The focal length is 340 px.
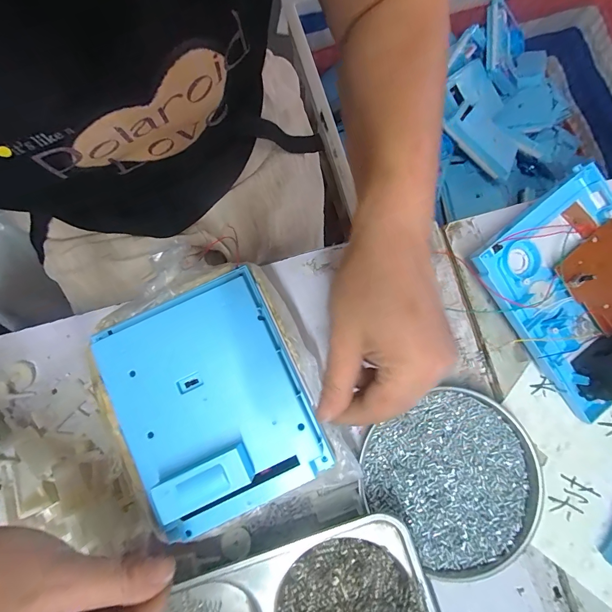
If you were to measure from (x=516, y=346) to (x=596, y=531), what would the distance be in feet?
0.501

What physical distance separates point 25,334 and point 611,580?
52.0cm

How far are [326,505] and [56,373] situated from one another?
259mm

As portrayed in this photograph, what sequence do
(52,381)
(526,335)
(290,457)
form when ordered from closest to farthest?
1. (290,457)
2. (526,335)
3. (52,381)

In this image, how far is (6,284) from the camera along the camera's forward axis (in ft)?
1.977

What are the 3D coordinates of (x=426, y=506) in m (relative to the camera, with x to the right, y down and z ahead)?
(0.095, 0.158, 0.272)

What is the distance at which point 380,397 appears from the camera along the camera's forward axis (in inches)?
7.45

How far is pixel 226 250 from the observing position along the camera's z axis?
413mm

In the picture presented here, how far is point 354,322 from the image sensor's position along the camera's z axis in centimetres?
19.1

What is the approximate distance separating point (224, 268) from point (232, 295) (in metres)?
0.035

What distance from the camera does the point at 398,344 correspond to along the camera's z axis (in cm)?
17.8

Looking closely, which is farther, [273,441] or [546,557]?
[546,557]

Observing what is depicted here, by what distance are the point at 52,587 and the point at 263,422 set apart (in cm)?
12.9

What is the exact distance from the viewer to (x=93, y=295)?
36.7 centimetres

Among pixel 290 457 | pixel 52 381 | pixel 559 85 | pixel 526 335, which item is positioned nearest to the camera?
pixel 290 457

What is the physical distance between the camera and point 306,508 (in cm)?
28.1

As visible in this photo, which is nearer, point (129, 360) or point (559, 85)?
point (129, 360)

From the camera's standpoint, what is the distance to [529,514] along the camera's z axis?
264 millimetres

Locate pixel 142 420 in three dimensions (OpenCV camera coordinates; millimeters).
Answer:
(-114, 80, 240)

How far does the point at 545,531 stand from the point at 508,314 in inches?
6.89

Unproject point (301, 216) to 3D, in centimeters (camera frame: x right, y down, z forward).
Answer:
(-0.6, -11.0, 42.4)

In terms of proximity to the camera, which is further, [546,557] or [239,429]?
[546,557]

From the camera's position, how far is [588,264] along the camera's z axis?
0.276 m
